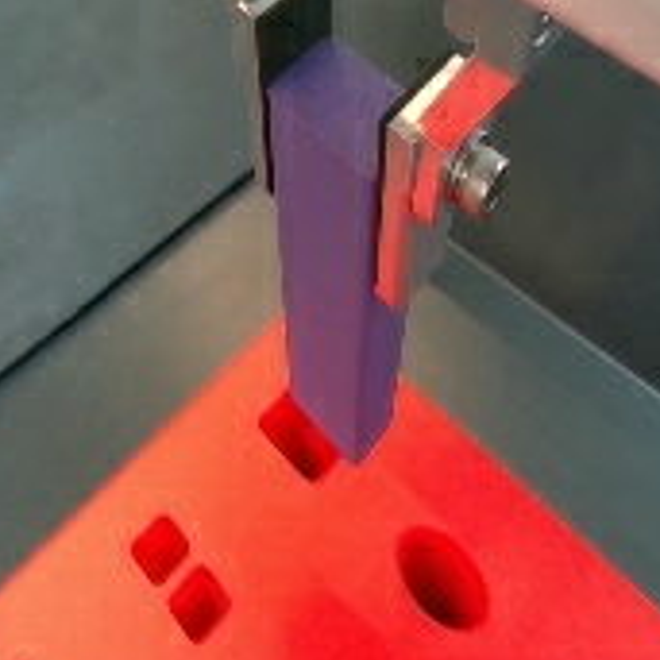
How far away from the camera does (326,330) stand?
16.5cm

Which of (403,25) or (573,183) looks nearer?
(573,183)

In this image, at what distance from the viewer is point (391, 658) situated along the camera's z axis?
0.706ft

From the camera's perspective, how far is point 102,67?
38.3 cm

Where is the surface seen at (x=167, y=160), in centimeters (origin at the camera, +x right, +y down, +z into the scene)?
(-10.8, -8.5, 40.0)

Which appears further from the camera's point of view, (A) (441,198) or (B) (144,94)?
(B) (144,94)

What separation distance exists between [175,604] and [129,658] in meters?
0.022

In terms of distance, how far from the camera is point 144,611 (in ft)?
0.730

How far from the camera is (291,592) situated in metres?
0.227

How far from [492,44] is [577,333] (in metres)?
0.286

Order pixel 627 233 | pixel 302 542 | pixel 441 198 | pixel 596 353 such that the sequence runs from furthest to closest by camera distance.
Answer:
pixel 596 353 > pixel 627 233 > pixel 302 542 > pixel 441 198

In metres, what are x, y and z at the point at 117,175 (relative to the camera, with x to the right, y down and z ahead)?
(-0.136, -0.074, 0.382)

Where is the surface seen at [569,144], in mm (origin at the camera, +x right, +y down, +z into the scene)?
(130, -76, 330)

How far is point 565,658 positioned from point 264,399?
143 millimetres

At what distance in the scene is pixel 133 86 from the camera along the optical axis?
1.286 feet

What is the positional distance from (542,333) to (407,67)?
15.3 cm

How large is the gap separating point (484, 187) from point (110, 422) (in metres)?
0.269

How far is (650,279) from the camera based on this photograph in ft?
1.059

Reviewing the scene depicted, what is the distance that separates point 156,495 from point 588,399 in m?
0.234

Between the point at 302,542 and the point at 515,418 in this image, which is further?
the point at 515,418

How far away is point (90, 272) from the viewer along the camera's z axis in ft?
1.204

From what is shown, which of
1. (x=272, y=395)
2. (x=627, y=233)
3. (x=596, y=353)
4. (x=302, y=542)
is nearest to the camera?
(x=302, y=542)

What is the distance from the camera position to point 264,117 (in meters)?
0.135
